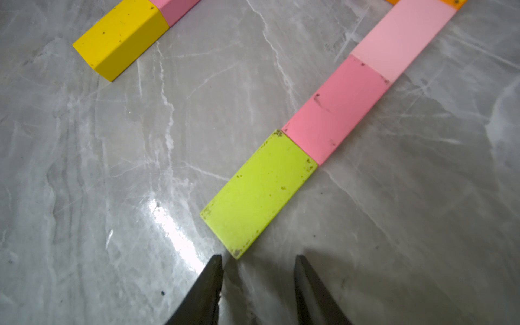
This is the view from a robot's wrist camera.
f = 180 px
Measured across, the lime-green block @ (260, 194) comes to 2.9 cm.
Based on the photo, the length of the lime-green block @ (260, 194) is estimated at 6.0 cm.
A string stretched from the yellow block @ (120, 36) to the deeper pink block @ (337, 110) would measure 15.3 cm.
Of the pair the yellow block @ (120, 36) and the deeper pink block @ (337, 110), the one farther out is the yellow block.
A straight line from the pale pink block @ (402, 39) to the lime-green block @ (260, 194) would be 11.7 cm long.
